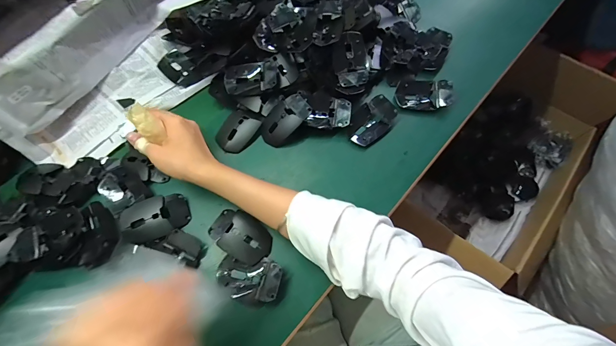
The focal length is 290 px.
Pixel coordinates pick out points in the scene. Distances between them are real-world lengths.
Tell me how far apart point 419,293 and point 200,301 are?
19.4 cm

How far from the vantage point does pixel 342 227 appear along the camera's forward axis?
334 millimetres

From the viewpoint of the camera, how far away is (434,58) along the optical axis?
48.1 cm

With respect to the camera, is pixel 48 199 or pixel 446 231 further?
pixel 446 231

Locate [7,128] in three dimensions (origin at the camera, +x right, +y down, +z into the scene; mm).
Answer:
(-421, -63, 413)

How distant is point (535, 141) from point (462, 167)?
0.696ft

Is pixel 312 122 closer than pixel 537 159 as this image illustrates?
Yes

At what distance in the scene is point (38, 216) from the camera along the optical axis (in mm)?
407

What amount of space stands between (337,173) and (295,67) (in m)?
0.18

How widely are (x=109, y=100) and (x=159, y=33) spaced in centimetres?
14.5

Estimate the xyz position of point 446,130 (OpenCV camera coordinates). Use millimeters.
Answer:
(216, -66, 459)

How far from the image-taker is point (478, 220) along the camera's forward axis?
847 millimetres

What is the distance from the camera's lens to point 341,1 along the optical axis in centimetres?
48.1

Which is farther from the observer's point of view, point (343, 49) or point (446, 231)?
point (446, 231)

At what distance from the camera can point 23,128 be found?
42.2cm

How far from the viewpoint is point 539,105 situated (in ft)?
2.84

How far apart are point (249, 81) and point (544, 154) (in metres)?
0.89

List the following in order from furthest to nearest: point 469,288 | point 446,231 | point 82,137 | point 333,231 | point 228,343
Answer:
point 446,231
point 82,137
point 228,343
point 333,231
point 469,288

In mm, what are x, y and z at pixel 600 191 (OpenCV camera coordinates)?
(584, 37, 589)

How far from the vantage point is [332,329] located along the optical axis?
1.567 feet

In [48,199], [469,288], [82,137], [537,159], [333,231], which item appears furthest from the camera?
[537,159]

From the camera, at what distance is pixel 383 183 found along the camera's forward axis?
1.399ft

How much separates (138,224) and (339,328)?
35.2 cm
